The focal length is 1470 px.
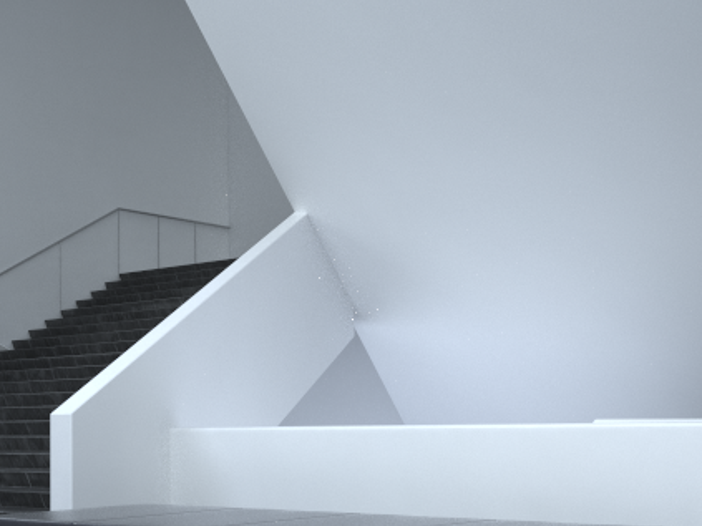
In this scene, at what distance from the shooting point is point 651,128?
12.9 metres

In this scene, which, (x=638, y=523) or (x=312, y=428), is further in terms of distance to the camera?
(x=312, y=428)

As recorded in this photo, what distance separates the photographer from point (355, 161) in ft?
54.8

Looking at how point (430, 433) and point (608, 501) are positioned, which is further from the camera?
point (430, 433)

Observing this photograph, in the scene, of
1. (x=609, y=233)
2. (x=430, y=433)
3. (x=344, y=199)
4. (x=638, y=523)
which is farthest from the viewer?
(x=344, y=199)

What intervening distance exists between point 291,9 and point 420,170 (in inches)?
91.4

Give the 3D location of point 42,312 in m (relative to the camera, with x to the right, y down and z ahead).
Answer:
(-4.79, 0.77, 22.85)

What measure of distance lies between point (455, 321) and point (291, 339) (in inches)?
83.8

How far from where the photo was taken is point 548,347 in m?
17.5

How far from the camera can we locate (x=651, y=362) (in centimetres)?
1628

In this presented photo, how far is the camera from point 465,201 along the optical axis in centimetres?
1593

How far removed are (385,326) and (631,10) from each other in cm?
872

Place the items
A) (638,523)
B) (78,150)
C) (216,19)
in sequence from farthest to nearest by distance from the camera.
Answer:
(78,150), (216,19), (638,523)

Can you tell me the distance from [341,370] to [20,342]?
5851mm

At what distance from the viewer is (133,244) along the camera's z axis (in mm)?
25024

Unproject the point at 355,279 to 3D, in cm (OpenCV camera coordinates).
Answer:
(7, 22, 1928)

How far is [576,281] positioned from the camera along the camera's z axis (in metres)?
15.8

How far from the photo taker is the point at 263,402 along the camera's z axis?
17.0 m

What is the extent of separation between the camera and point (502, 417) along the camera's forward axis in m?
20.0

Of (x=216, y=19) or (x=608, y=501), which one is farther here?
(x=216, y=19)

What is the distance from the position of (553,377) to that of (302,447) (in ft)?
18.1

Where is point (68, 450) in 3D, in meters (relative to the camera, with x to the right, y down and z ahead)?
(-2.49, 1.65, 13.02)

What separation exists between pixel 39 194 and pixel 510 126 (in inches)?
426
